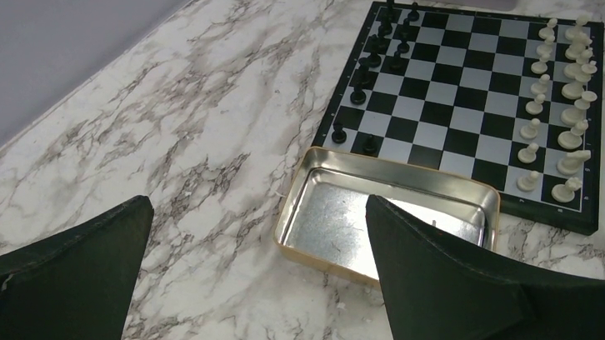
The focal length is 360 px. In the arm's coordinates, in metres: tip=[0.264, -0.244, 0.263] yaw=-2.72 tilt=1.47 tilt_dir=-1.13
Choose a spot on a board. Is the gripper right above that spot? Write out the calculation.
Board: at (442, 113)
Going straight down, the gripper lands at: (317, 317)
Offset right in the image ≈ 0.162 m
Offset up in the image ≈ 0.208 m
Image right, in the arm's axes = (cos(yaw), sin(yaw)) = (cos(-2.72), sin(-2.72)) = (-0.912, -0.409)
Image up, in the arm's axes = (-sin(yaw), cos(yaw)) = (0.409, -0.912)
Move = offset right * image right + offset up * image up = 0.162 * (-0.912, -0.409) + 0.208 * (0.409, -0.912) = (-0.063, -0.256) m
Target = tip + move = (0.264, -0.244) + (-0.063, -0.256) = (0.201, -0.500) m
Length of the move = sqrt((-0.063)^2 + (-0.256)^2) = 0.264 m
Lined up (within 0.02 m)? 0.264 >= 0.02, so no
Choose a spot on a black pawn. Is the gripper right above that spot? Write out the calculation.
Black pawn: at (338, 136)
Going straight down, the gripper lands at: (317, 317)
Offset right in the image ≈ 0.041 m
Offset up in the image ≈ 0.190 m
Image right, in the arm's axes = (cos(yaw), sin(yaw)) = (cos(-2.72), sin(-2.72)) = (-0.912, -0.409)
Image up, in the arm's axes = (-sin(yaw), cos(yaw)) = (0.409, -0.912)
Move = offset right * image right + offset up * image up = 0.041 * (-0.912, -0.409) + 0.190 * (0.409, -0.912) = (0.040, -0.190) m
Target = tip + move = (0.264, -0.244) + (0.040, -0.190) = (0.304, -0.434) m
Length of the move = sqrt(0.040^2 + (-0.190)^2) = 0.194 m
Lined up (within 0.02 m)? 0.194 >= 0.02, so no
